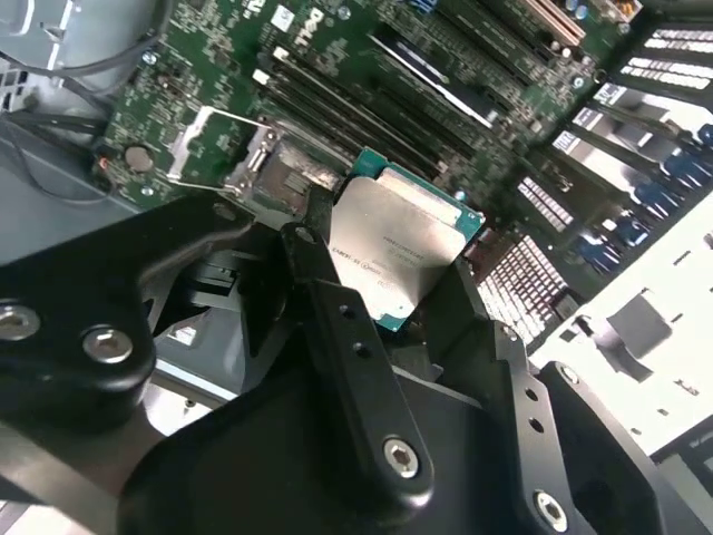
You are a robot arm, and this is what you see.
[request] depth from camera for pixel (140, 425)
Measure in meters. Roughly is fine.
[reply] 0.06 meters
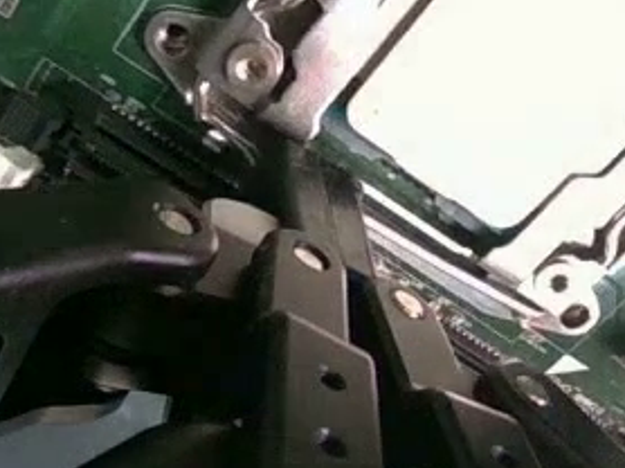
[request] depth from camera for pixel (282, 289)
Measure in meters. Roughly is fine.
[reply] 0.11 meters
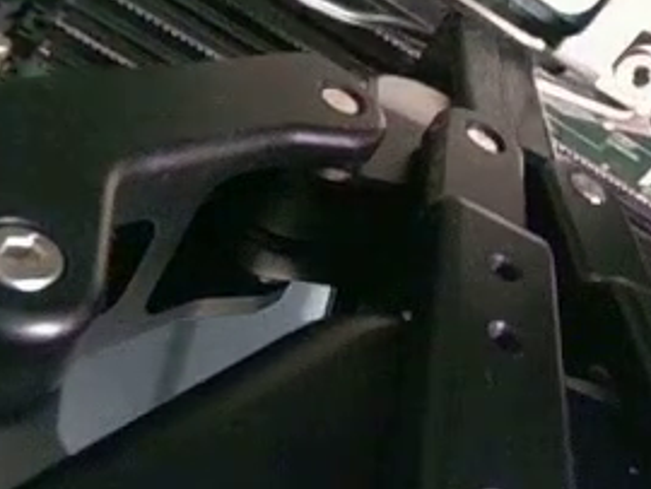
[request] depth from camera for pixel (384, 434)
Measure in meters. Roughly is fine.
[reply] 0.08 meters
